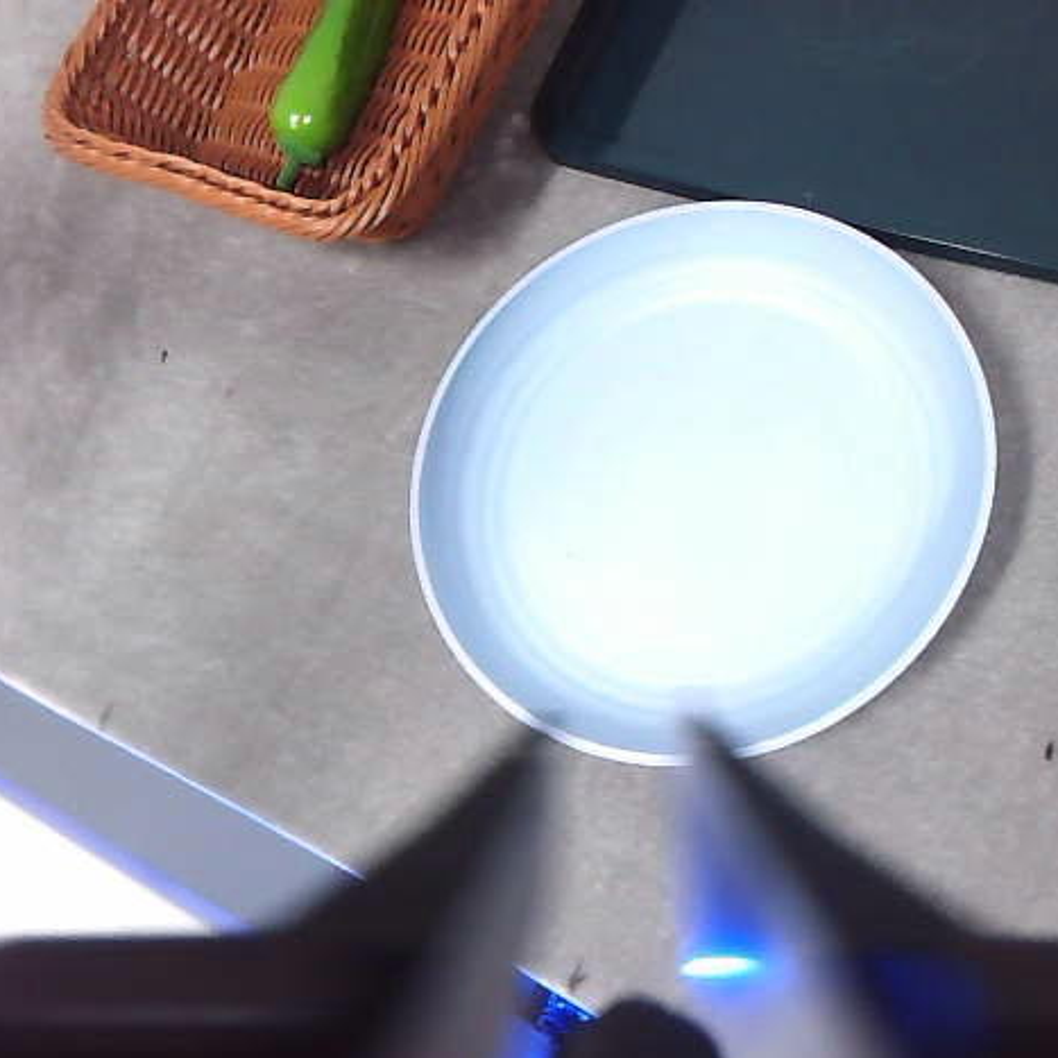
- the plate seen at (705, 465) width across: 19.7 centimetres.
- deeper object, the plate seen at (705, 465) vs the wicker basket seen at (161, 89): The wicker basket.
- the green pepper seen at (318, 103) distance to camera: 42.6 centimetres.
